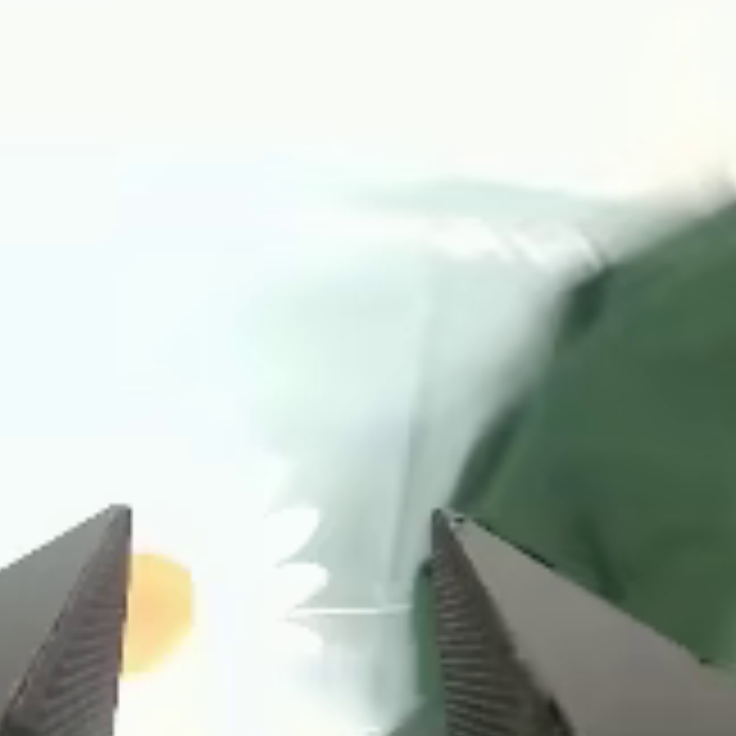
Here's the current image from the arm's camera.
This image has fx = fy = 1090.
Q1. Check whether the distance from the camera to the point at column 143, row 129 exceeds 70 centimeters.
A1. no

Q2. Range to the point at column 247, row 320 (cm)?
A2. It's about 29.7 centimeters away.

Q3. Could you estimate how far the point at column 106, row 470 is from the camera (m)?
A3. 0.284 meters, roughly.

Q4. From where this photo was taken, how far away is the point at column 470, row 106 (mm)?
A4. Estimated at 317 millimeters.

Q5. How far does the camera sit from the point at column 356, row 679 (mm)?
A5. 337 millimeters from the camera.

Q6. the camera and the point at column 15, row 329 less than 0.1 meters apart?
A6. no

